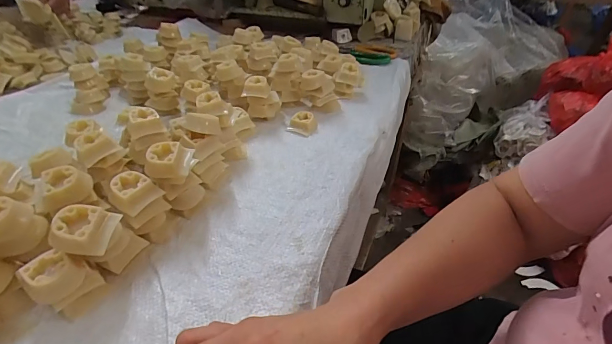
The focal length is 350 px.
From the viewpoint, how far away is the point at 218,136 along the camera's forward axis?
401mm

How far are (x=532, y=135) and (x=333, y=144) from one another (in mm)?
995

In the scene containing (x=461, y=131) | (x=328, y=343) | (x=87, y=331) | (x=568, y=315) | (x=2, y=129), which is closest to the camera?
(x=328, y=343)

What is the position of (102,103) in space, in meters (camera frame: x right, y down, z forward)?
(-0.343, -0.116, 0.585)

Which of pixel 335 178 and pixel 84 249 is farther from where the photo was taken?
pixel 335 178

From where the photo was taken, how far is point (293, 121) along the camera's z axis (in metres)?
0.51

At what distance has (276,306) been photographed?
29.3cm

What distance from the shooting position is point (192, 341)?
219mm

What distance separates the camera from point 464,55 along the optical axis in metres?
1.24

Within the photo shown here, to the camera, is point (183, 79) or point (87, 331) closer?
point (87, 331)

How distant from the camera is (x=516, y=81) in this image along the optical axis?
1.35m

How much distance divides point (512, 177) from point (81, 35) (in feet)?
3.22

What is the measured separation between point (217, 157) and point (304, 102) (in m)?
0.23

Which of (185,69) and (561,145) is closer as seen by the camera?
(561,145)

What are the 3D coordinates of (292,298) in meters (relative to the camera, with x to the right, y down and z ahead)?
(-0.012, 0.109, 0.300)

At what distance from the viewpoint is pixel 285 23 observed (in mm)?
962

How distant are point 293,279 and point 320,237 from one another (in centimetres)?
5.6

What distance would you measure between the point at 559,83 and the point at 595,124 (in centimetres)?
119.5

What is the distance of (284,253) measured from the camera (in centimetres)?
33.7

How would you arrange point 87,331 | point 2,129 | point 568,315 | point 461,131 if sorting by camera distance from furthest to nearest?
point 461,131 → point 2,129 → point 87,331 → point 568,315

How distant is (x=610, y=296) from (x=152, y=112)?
0.44 meters

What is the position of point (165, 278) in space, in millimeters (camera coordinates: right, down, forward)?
(-127, 97, 313)

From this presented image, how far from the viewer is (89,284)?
0.29 m
